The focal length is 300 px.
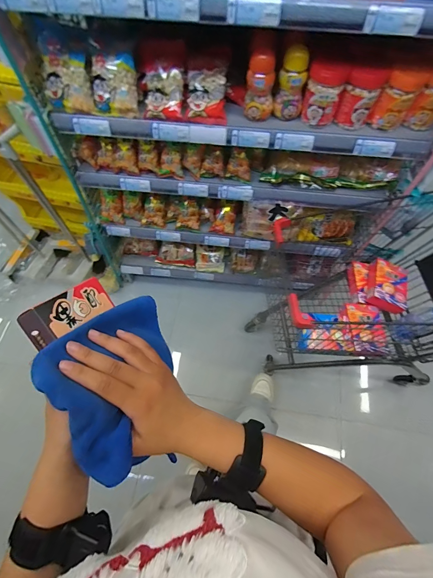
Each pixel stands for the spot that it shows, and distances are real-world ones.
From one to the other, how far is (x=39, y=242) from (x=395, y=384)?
1983 millimetres

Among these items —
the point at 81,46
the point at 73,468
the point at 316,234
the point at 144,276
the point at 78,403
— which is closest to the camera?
the point at 78,403

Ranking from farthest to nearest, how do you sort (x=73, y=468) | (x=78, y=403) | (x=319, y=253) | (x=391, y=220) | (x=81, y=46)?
(x=319, y=253) → (x=391, y=220) → (x=81, y=46) → (x=73, y=468) → (x=78, y=403)

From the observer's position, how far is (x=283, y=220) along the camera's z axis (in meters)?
0.83

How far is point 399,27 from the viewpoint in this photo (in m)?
0.54

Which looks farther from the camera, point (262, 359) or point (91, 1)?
point (262, 359)

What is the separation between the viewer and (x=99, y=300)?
0.35 meters

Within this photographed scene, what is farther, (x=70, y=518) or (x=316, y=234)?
(x=316, y=234)

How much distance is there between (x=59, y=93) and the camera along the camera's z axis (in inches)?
29.57

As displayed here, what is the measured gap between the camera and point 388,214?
3.072 feet

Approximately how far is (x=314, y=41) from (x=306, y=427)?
4.479 ft

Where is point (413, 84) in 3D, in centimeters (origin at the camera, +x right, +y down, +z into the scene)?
(43.2, -44.8, 66.5)

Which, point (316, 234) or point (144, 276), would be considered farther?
point (144, 276)

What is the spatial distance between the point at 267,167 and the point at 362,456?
4.505 ft

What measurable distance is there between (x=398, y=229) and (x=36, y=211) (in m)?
1.83

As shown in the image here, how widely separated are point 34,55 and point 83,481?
89.6cm

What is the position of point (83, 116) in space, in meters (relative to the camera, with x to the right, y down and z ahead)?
(-0.342, -0.442, 0.777)

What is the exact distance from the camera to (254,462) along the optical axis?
316 mm

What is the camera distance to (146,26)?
0.68 meters

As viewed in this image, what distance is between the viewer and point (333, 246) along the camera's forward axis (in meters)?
1.23

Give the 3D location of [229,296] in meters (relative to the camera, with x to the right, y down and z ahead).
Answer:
(0.061, 0.037, 1.483)

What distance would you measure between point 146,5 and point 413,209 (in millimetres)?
860

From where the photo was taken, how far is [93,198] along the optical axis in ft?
3.86
